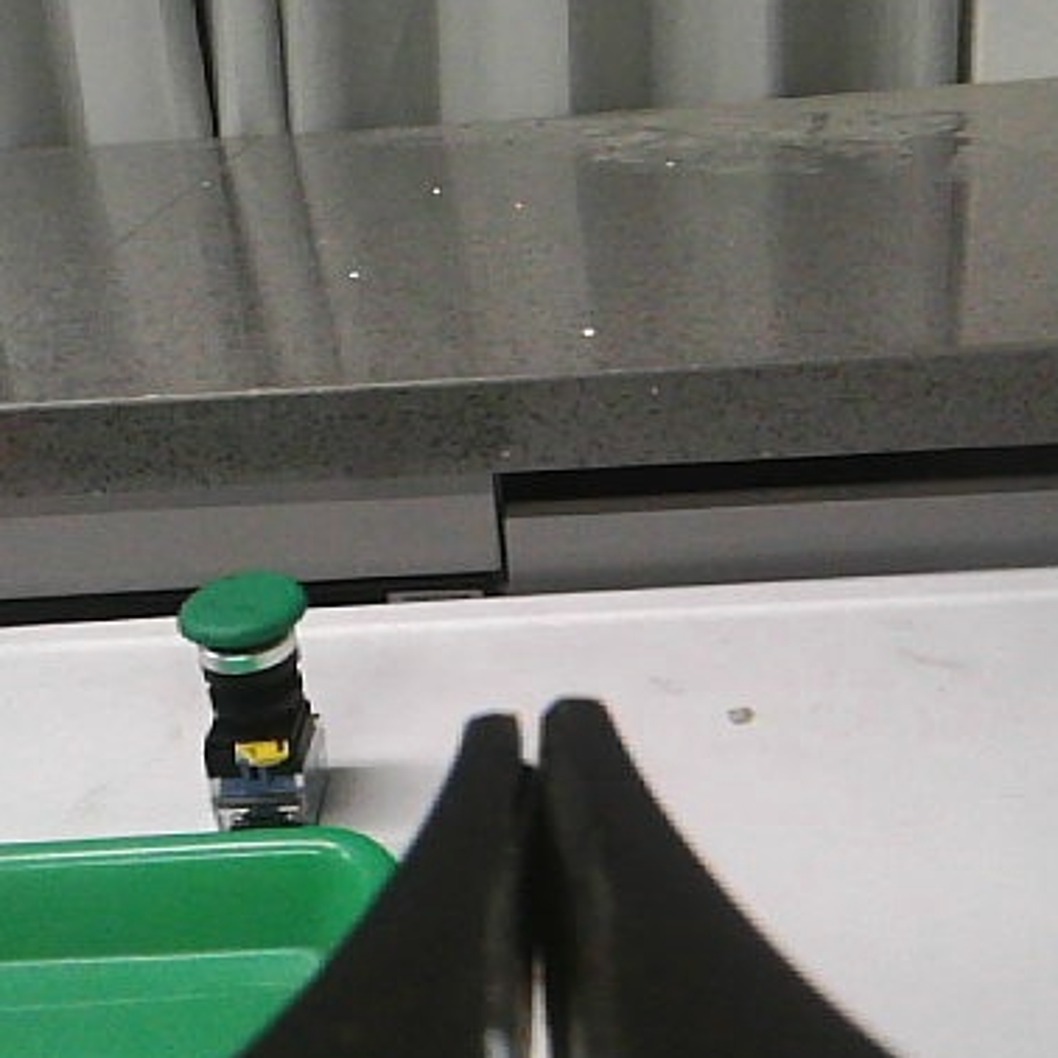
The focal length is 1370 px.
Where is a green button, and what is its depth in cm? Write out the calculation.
Location: (247, 608)
Endpoints: (180, 611), (303, 611)
Size in the image = 303 − 180 = 123 px
Actual size ≈ 3.7 cm
Distance from the camera = focal length × actual size / size in the image = 1370 × 3.7 / 123 = 41.2 cm
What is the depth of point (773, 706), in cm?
47.9
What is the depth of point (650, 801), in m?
0.093
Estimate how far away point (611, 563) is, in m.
0.565
